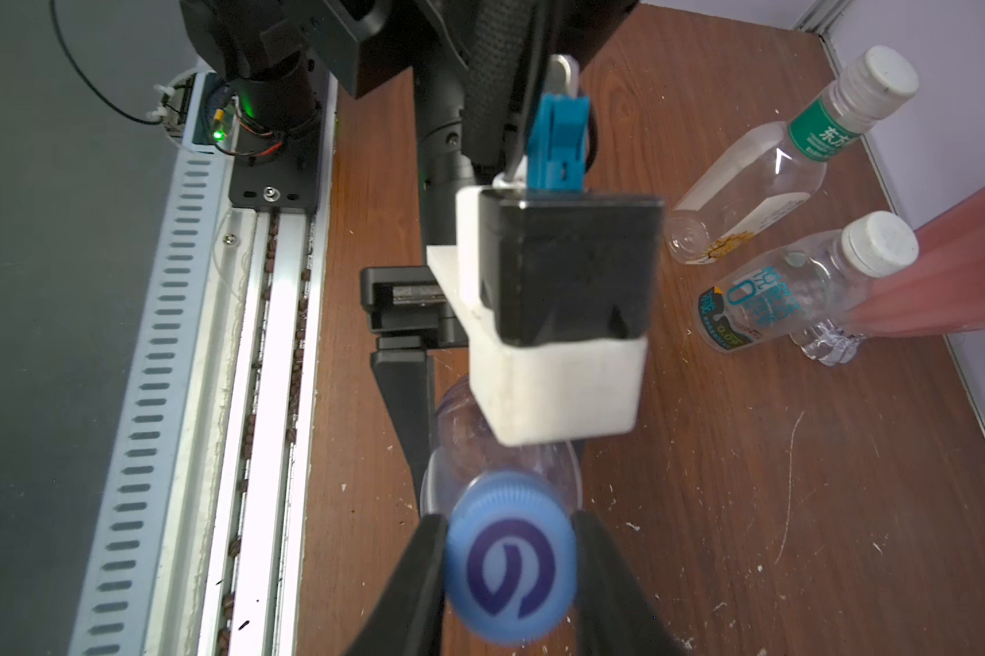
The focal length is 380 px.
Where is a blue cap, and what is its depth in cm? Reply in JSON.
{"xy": [510, 571], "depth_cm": 7.9}
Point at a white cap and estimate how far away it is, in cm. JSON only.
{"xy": [877, 238], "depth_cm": 26.2}
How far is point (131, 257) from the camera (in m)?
0.314
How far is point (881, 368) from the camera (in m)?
0.460
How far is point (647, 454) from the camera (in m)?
0.360
